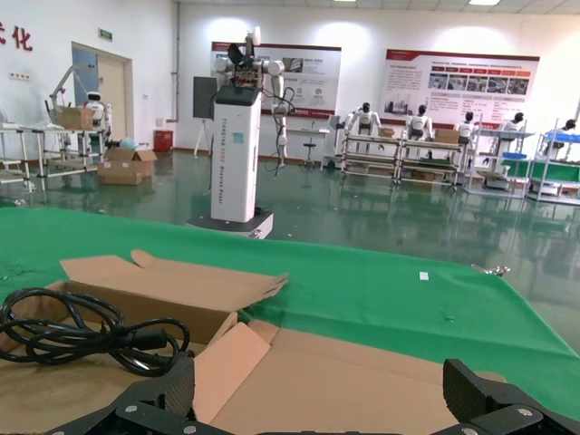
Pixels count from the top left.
The distance from the camera to the spot at pixel (x=341, y=205) is 437 cm.
Of the spot at pixel (x=413, y=338) and the spot at pixel (x=447, y=110), the one sitting further away is the spot at pixel (x=447, y=110).
The spot at pixel (x=544, y=224) sits 416 cm from the camera.
The spot at pixel (x=40, y=52) appears at a camera distance of 471 cm.
The straight-line distance between the spot at pixel (x=24, y=130) and the spot at pixel (x=40, y=52) is 138 cm.
The difference in camera distance, the spot at pixel (x=379, y=99) minus the spot at pixel (x=24, y=130), is 215 cm.
